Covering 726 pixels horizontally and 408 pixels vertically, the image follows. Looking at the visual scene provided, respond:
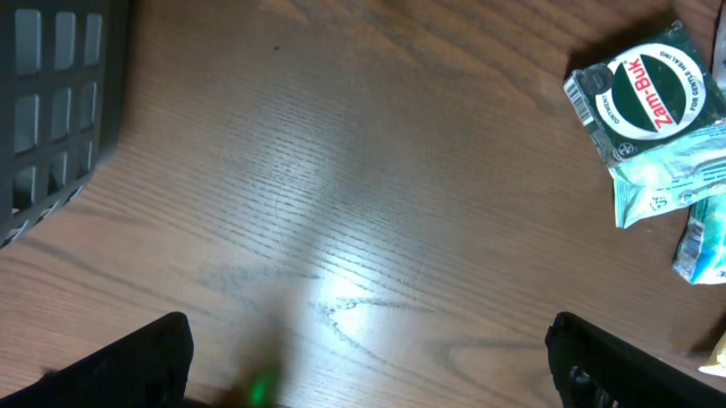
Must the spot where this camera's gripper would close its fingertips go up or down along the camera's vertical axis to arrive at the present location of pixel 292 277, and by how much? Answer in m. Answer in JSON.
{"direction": "down", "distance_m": 0.026}

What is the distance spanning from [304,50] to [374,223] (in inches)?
5.22

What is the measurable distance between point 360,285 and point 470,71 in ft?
0.601

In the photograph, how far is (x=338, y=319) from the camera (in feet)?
1.057

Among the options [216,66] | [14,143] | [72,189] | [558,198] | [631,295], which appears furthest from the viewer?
[631,295]

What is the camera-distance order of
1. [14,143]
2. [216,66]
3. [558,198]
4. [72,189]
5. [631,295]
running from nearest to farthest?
[14,143], [72,189], [216,66], [558,198], [631,295]

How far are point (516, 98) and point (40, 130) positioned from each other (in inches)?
10.53

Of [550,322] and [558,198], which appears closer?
[558,198]

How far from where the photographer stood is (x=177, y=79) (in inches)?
9.70

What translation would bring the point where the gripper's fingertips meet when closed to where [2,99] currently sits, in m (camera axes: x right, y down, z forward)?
(-0.143, -0.076, 0.049)

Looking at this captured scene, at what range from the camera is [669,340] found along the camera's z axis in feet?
1.065

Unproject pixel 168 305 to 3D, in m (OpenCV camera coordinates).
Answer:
(-0.173, 0.088, 0.321)

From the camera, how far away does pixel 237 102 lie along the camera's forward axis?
25.1 centimetres

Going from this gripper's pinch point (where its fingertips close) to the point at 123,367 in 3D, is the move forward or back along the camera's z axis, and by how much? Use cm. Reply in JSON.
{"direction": "back", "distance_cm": 2.5}

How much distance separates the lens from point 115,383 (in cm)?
6.8

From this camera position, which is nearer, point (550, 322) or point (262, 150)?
point (262, 150)

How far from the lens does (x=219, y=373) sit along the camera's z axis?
0.352 meters

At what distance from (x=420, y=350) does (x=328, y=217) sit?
0.510 ft

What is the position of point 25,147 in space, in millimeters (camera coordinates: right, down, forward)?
(-155, -26, 166)

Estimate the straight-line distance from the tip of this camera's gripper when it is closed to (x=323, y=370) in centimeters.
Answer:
28.3

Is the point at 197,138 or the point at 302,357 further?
the point at 302,357

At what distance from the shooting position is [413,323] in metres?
0.323

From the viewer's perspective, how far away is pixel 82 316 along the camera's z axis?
32.8 centimetres

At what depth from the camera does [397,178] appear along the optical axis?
10.64 inches

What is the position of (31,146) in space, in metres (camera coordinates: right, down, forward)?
(-0.155, -0.027, 0.169)

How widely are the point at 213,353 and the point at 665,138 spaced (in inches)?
15.20

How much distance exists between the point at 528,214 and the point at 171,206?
10.77 inches
